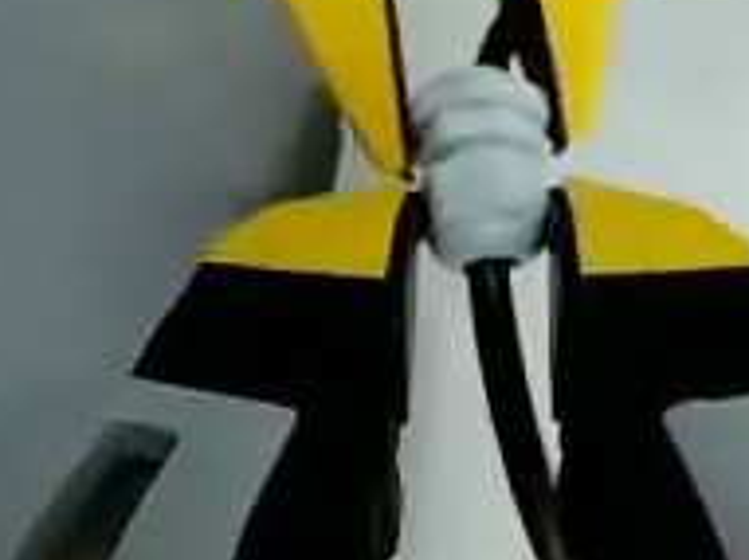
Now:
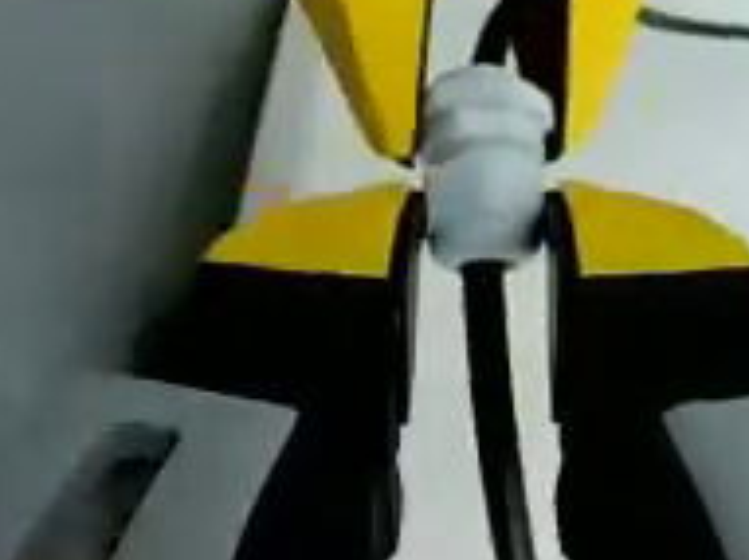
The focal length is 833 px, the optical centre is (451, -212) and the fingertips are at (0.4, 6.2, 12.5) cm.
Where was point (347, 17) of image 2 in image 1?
[314, 44]
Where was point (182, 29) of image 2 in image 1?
[264, 72]
